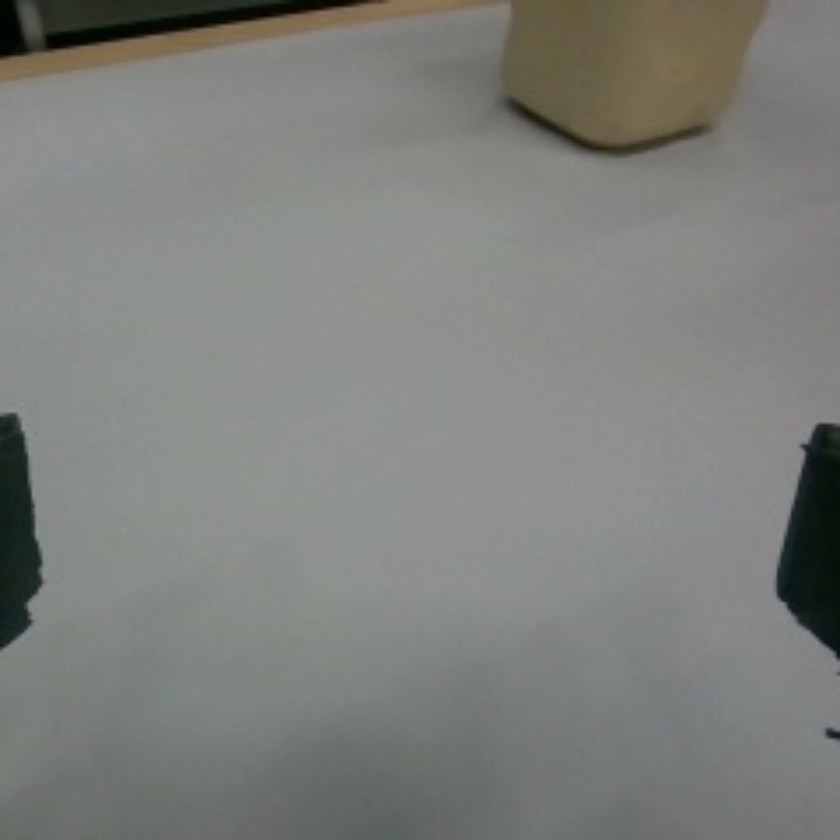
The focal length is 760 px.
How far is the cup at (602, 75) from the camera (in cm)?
31.6
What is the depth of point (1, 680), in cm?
15.1
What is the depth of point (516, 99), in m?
0.343
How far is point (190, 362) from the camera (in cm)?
22.2
